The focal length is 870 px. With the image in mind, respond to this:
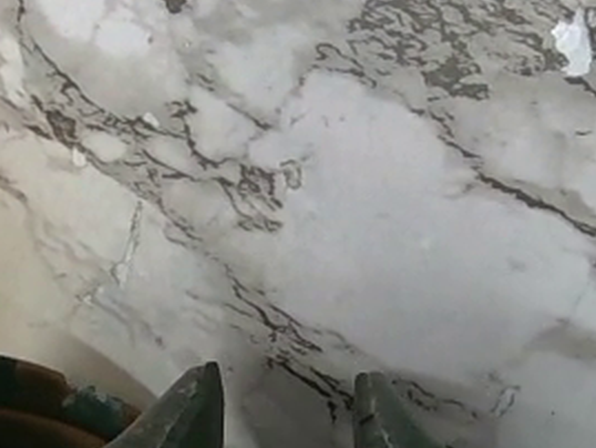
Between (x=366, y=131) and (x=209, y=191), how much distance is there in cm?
3.1

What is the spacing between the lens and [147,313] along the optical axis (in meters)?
0.166

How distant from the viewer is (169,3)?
156mm

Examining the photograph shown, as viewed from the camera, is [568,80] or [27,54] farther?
[27,54]

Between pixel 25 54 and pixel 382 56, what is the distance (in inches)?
2.77

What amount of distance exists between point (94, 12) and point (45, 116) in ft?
0.073

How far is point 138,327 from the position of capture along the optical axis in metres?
0.167

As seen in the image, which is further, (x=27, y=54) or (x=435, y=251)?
(x=27, y=54)

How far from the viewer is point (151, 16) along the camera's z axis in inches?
6.19

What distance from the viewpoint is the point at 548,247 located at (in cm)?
13.6

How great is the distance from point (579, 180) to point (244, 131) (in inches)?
2.24

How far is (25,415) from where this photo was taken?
0.158 m

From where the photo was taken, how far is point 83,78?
0.164m

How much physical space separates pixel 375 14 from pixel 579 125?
0.037m

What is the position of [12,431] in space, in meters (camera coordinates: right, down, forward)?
(-0.052, 0.038, 0.156)

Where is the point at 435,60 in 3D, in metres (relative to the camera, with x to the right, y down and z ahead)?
(0.022, -0.026, 0.139)

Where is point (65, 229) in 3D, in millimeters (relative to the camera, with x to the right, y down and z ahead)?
(-45, 1, 170)

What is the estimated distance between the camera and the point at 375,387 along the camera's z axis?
0.133m

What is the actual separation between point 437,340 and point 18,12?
0.099 meters

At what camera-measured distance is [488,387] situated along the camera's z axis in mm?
142

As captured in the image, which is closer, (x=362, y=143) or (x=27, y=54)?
(x=362, y=143)
